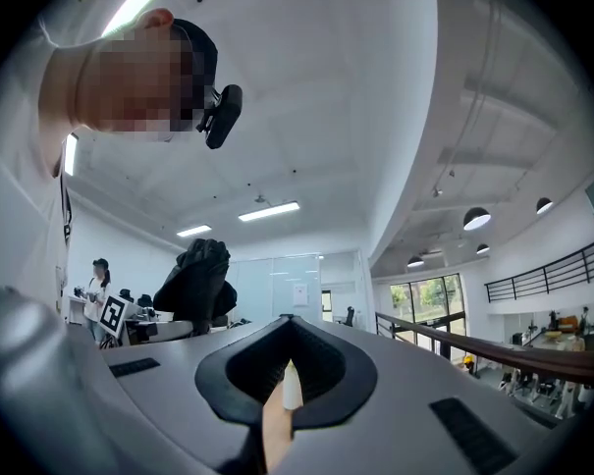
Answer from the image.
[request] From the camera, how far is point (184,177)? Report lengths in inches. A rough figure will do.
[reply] Around 107 in.
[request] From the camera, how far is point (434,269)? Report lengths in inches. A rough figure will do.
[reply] Around 176 in.
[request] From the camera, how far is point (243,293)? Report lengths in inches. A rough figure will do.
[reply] Around 131 in.
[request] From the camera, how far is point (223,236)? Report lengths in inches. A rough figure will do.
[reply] Around 166 in.
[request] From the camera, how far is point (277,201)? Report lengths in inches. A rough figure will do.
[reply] Around 141 in.
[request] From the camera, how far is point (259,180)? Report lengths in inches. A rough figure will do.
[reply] Around 117 in.
